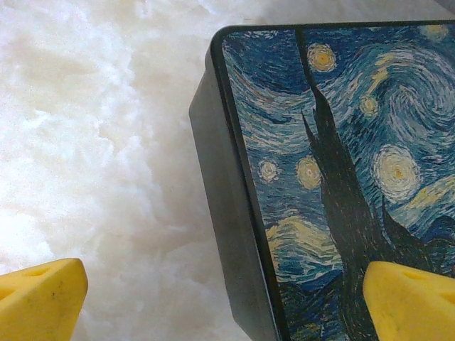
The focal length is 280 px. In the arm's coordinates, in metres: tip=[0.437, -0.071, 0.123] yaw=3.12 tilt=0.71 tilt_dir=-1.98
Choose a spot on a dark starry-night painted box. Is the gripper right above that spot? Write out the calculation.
Dark starry-night painted box: at (323, 123)
Where the gripper would land: (176, 249)
Gap right in the picture ≈ 0.059 m
Gap up in the picture ≈ 0.068 m
Picture right, in the arm's axes = (cos(yaw), sin(yaw)) = (cos(3.12), sin(3.12)) = (-1.000, 0.022)
Picture up, in the arm's axes = (-sin(yaw), cos(yaw)) = (-0.022, -1.000)
Move = gap right × picture right + gap up × picture up = 0.059 × (-1.000, 0.022) + 0.068 × (-0.022, -1.000) = (-0.060, -0.067) m
New position = tip + move = (0.437, -0.071) + (-0.060, -0.067) = (0.377, -0.138) m
Length of the move = √((-0.060)² + (-0.067)²) = 0.090 m
Lined up (within 0.02 m)? 0.090 ≥ 0.02, so no
